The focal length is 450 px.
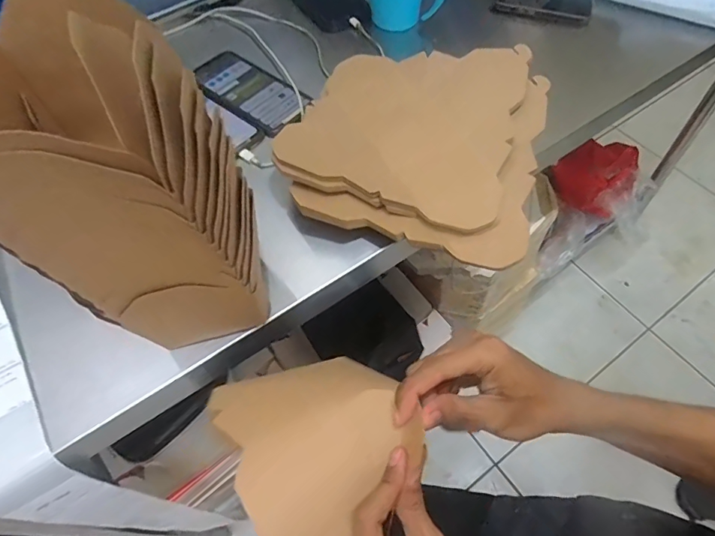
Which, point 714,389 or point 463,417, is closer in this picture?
point 463,417

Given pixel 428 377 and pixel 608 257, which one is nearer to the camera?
pixel 428 377

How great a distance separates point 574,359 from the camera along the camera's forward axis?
1.265 m

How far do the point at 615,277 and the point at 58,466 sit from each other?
1.416 m

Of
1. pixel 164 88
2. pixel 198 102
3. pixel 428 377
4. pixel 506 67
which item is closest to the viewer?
pixel 164 88

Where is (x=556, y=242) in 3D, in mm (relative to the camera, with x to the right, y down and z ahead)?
(485, -61, 1067)

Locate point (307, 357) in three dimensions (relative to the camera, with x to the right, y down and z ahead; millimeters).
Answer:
(-87, 159, 814)

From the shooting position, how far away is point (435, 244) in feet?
1.457

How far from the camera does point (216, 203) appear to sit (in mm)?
286

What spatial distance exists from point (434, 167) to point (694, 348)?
117.6cm

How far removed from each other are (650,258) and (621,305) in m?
0.165

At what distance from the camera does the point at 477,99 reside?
20.15 inches

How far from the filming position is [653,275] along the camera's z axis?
132.2 centimetres

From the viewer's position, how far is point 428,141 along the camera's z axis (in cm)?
50.9

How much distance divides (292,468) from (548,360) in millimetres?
1173

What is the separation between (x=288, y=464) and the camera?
28.5cm

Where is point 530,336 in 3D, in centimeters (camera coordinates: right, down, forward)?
(50.4, 20.0, 127.8)

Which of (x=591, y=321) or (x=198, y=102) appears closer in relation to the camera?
(x=198, y=102)

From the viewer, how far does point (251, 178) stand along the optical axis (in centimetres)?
54.5

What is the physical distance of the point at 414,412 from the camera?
0.287m

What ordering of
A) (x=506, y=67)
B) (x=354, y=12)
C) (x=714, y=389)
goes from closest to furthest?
(x=506, y=67), (x=354, y=12), (x=714, y=389)

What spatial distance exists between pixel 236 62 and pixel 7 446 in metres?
0.499

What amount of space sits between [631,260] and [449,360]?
4.190ft
